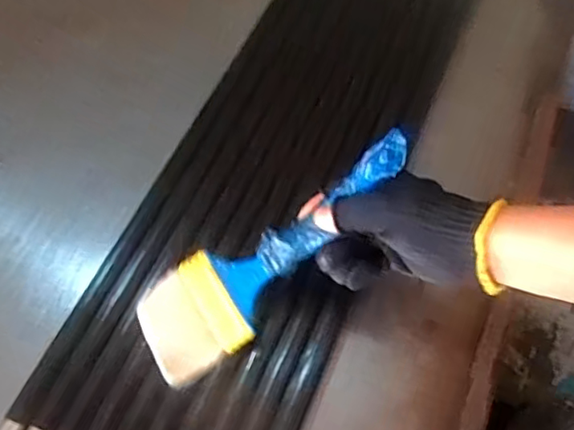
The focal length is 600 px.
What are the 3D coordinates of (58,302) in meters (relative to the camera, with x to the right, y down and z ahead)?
(-0.203, 0.078, 0.543)

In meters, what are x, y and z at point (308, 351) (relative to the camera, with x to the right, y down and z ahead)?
(0.018, 0.111, 0.487)

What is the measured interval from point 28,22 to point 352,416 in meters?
0.541

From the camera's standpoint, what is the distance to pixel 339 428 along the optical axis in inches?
18.26

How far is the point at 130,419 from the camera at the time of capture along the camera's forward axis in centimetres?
45.5

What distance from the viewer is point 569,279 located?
0.378 metres

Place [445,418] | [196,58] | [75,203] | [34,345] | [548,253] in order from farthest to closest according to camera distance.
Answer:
1. [196,58]
2. [75,203]
3. [34,345]
4. [445,418]
5. [548,253]

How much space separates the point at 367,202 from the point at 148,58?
356 millimetres

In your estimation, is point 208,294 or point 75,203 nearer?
point 208,294

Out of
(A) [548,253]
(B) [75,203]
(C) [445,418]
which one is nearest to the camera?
(A) [548,253]

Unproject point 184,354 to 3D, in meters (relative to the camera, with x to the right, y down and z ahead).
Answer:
(-0.078, 0.106, 0.459)

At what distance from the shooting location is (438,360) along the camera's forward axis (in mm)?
485

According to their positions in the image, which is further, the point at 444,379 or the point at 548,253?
the point at 444,379

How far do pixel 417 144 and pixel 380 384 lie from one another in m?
0.499

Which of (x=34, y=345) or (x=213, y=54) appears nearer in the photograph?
(x=34, y=345)

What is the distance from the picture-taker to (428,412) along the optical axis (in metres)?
0.468

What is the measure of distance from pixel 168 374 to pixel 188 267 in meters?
0.082

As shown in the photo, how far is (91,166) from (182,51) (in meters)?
0.164

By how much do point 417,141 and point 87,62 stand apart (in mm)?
481

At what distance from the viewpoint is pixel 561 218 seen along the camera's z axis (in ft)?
1.242

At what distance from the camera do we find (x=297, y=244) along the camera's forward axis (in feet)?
1.490

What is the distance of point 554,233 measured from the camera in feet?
1.238

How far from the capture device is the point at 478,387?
0.476 meters
